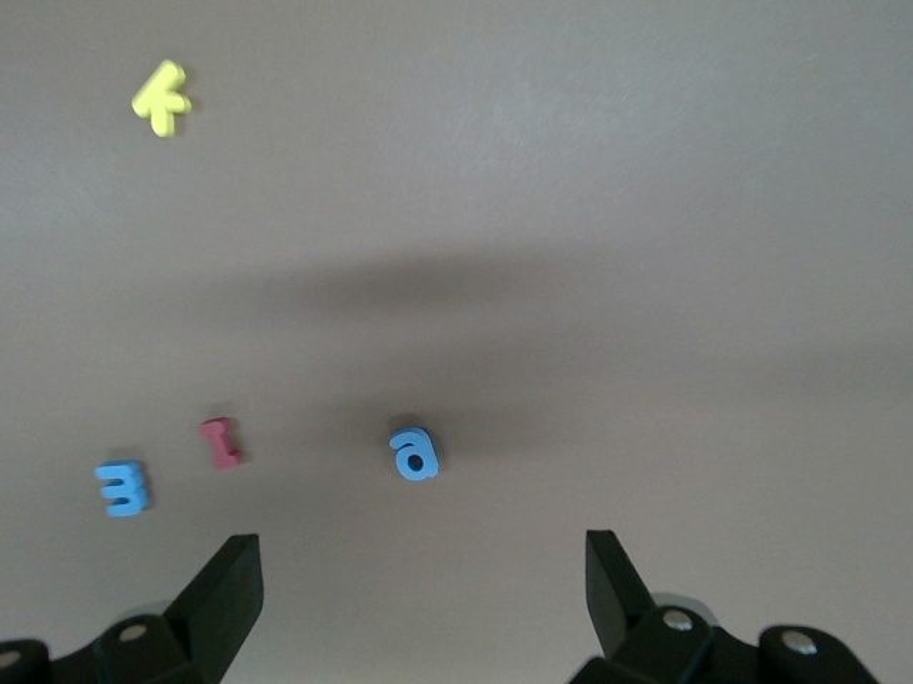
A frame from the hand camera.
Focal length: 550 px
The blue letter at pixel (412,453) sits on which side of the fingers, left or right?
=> Left, as far as I can tell.
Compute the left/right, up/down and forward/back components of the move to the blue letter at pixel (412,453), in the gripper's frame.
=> Move the gripper 0.016 m to the left, 0.028 m down and 0.174 m forward.
